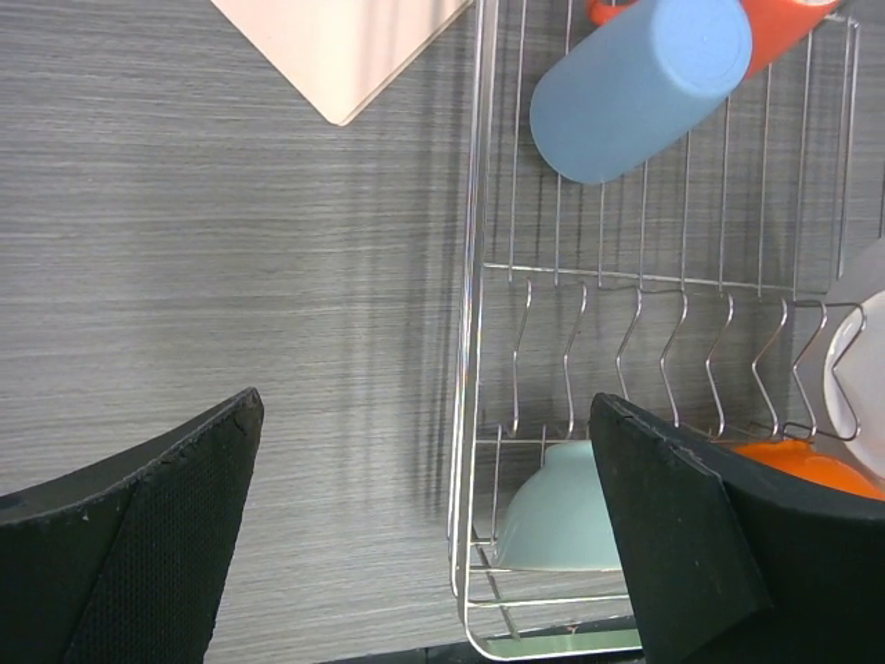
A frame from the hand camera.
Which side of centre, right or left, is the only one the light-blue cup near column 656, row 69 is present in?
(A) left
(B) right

(B)

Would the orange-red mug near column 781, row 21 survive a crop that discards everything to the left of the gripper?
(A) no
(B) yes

(B)

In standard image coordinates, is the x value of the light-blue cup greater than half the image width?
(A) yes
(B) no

(A)

